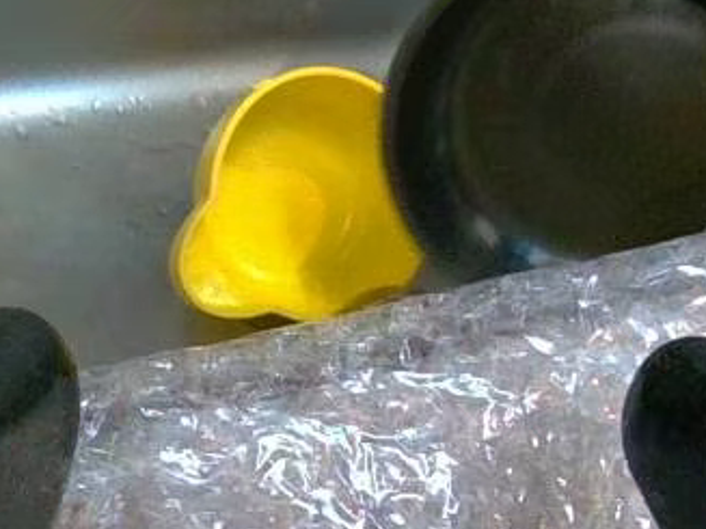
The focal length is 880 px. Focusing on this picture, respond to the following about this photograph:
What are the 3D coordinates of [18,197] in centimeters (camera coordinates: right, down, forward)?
(-15.2, -3.0, 38.8)

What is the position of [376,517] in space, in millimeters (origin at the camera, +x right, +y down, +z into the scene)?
(3, 32, 108)

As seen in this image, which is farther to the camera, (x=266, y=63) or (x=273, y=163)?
(x=266, y=63)

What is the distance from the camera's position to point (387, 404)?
12.0 cm

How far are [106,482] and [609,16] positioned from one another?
0.21 metres

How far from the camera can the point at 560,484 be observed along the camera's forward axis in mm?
117

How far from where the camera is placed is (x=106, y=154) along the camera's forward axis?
0.42 metres

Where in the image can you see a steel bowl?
[612, 80]

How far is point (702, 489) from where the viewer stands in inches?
3.50

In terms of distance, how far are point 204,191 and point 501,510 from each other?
9.92 inches

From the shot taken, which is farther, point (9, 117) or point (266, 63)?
point (266, 63)

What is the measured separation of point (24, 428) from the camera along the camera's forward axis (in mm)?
79

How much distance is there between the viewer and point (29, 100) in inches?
16.47

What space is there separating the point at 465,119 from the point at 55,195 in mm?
204

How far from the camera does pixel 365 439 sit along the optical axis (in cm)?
11.5

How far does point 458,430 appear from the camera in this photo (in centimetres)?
11.9

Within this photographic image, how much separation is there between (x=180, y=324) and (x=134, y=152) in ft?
0.36

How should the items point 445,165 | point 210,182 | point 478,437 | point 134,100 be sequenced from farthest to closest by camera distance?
point 134,100, point 210,182, point 445,165, point 478,437
